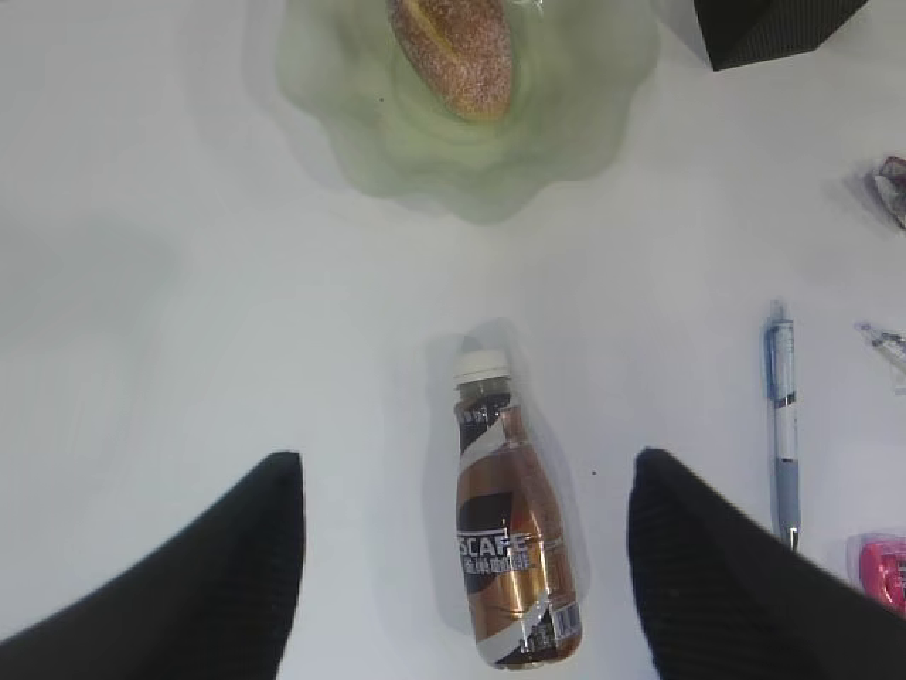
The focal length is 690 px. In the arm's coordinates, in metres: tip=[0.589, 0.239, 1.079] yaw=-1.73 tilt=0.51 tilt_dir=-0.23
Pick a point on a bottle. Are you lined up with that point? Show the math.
Bottle: pixel (510, 554)
Spot straight below the gripper: (437, 442)
Error right in the picture ≈ 0.037 m
Error up in the picture ≈ -0.054 m
Picture right, in the arm's axes = (cos(yaw), sin(yaw)) = (cos(-1.73), sin(-1.73)) = (-0.159, -0.987)
Picture up, in the arm's axes = (-sin(yaw), cos(yaw)) = (0.987, -0.159)
Move = error right * picture right + error up * picture up = 0.037 * (-0.159, -0.987) + (-0.054) * (0.987, -0.159) = (-0.059, -0.028) m
Target = tip + move = (0.589, 0.239) + (-0.059, -0.028) = (0.530, 0.211) m
Length of the move = sqrt((-0.059)^2 + (-0.028)^2) = 0.065 m
Lined up (within 0.02 m)? 0.065 >= 0.02, so no
